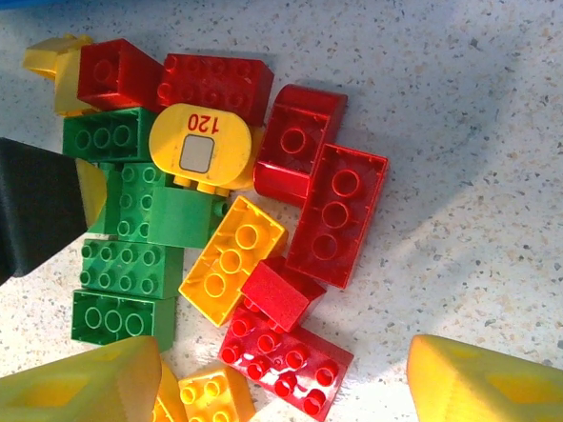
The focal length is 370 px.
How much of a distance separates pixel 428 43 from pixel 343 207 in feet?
0.31

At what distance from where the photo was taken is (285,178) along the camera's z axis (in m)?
0.19

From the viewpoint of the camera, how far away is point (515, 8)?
17.6 cm

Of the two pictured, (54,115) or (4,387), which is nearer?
(4,387)

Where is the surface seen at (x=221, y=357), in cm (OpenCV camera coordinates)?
(-3.1, 7.6, 19.2)

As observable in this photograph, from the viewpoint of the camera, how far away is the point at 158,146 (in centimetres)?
20.4

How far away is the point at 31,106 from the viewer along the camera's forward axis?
288 millimetres

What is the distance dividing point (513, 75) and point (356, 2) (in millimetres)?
89

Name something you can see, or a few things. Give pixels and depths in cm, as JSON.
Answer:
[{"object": "red studded brick", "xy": [291, 361], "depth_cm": 18.0}, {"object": "small orange brick", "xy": [214, 394], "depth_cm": 19.4}]

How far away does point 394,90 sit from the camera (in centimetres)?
19.3

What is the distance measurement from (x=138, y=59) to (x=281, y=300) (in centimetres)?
15.9

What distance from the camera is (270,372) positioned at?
0.19 metres

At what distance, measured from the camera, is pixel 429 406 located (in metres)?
0.08

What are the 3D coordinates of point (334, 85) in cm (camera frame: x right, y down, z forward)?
(2.9, -6.9, 20.4)

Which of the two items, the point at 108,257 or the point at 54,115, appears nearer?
the point at 108,257

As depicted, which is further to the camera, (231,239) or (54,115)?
(54,115)

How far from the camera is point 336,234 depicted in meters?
0.18

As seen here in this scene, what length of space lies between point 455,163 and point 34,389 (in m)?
0.18
